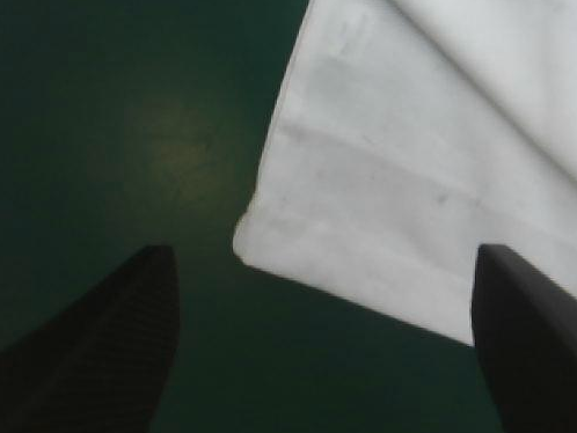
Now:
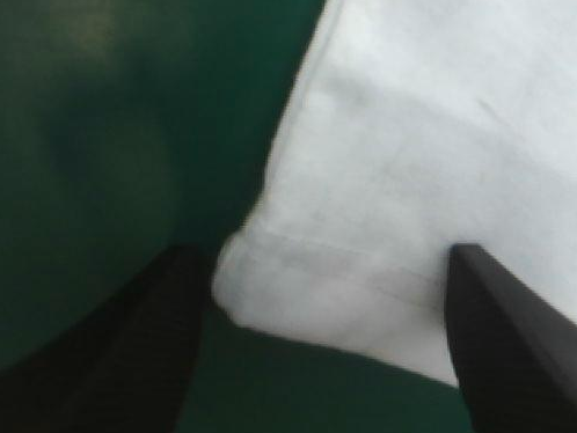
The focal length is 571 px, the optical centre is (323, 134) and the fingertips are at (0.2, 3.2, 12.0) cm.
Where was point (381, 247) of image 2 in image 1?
[322, 218]
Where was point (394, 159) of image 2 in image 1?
[322, 168]
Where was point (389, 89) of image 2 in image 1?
[315, 131]
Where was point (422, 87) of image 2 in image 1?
[331, 129]
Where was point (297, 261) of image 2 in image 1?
[275, 225]
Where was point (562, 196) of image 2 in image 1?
[417, 186]
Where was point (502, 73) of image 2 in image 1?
[370, 121]
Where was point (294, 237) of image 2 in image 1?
[273, 211]
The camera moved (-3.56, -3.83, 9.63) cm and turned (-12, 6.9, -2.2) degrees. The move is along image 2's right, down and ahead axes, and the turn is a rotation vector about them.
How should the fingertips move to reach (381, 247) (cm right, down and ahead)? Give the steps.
In image 1: (322, 218)
Lens distortion: small
Without the rotation = (322, 218) rotated by (12, -6.9, 2.2) degrees = (252, 96)
Parallax in y = 96 - 247 = -151 px
Pixels from centre = 96 - 134 = -38 px
Depth = (focal length × move down - pixels from centre × move ahead) / parallax = (571 × (-3.83) - (-38) × 9.63) / (-151) = (-2186.93 - (-365.94)) / (-151) = -1820.99 / (-151) = 12.1 cm
Right of the camera = (x - centre x) × depth / focal length = (381 - 323) × 12.1 / 571 = 1.2 cm
Down from the camera = (y - centre y) × depth / focal length = (247 - 134) × 12.1 / 571 = 2.4 cm
Offset = (right, down, depth) - fingertips = (1.2, 2.4, 12.1) - (0.2, 3.2, 12.0) = (1.0, -0.8, 0.1) cm
Between the fingers? yes
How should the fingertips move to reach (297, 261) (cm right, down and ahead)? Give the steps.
In image 1: (275, 225)
Lens distortion: small
Without the rotation = (275, 225) rotated by (12, -6.9, 2.2) degrees = (204, 102)
Parallax in y = 102 - 261 = -159 px
Pixels from centre = 102 - 134 = -32 px
Depth = (focal length × move down - pixels from centre × move ahead) / parallax = (571 × (-3.83) - (-32) × 9.63) / (-159) = (-2186.93 - (-308.16)) / (-159) = -1878.77 / (-159) = 11.8 cm
Right of the camera = (x - centre x) × depth / focal length = (297 - 323) × 11.8 / 571 = -0.5 cm
Down from the camera = (y - centre y) × depth / focal length = (261 - 134) × 11.8 / 571 = 2.6 cm
Offset = (right, down, depth) - fingertips = (-0.5, 2.6, 11.8) - (0.2, 3.2, 12.0) = (-0.7, -0.6, -0.2) cm
Between the fingers? yes
